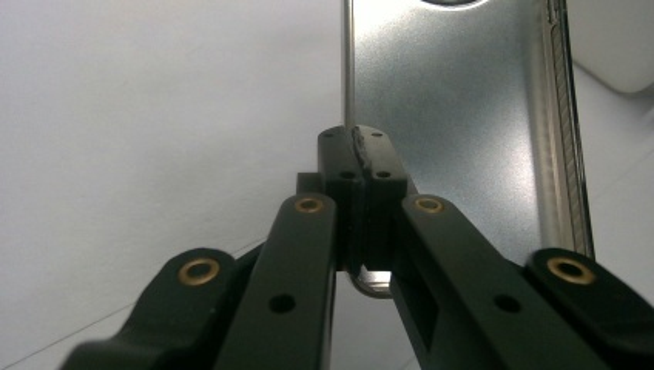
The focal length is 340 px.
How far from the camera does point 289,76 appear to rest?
0.849 feet

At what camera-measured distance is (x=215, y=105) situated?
22.9 centimetres

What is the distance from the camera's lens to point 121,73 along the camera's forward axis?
229 millimetres

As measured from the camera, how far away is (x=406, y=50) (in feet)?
0.54

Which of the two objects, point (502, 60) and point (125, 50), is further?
point (125, 50)

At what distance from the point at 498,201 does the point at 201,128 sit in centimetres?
17.7

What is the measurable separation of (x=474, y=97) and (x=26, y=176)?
234 millimetres

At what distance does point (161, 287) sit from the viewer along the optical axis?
0.06 meters

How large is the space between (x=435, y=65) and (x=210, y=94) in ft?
0.50

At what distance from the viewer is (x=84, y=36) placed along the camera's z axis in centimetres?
24.1

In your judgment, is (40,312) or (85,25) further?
(85,25)

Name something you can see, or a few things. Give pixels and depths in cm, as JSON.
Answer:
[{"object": "case", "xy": [454, 131], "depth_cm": 15.1}]

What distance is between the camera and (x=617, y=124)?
0.996 feet

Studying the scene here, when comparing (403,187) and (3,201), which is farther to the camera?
(3,201)

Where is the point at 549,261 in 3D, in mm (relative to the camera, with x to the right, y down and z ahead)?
(43, 15, 65)

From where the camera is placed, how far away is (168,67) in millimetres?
240

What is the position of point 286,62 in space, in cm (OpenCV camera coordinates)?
(-3.3, -9.8, 26.6)

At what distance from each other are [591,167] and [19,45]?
0.43m
